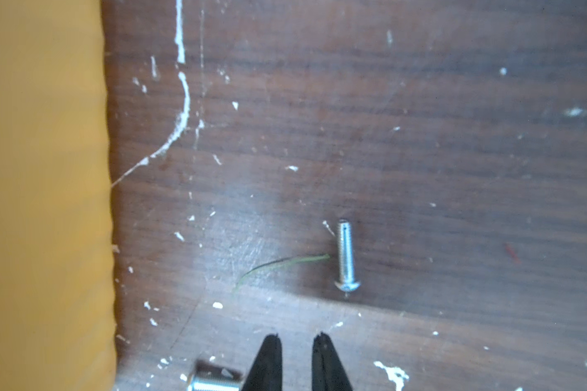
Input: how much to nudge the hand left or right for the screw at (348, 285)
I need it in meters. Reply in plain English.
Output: My estimate is 0.021 metres right.
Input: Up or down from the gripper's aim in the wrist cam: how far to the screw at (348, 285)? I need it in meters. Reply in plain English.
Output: Nudge it 0.011 metres up.
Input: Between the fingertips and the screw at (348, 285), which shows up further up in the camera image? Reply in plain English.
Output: In the camera image, the screw at (348, 285) appears further up.
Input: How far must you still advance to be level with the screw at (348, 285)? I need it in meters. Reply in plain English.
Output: Still 0.020 metres.
